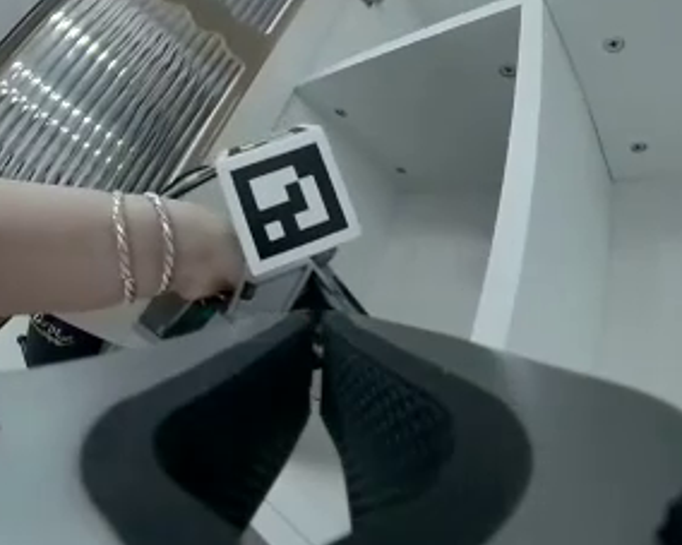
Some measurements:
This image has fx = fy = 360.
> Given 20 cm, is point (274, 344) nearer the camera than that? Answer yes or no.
Yes.
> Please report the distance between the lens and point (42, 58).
21.1 cm.
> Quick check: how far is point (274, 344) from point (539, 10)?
23.7 cm.
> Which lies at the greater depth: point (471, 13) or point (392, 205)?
Point (392, 205).
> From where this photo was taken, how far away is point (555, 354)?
20.0 cm.
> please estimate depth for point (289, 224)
19.0 cm.
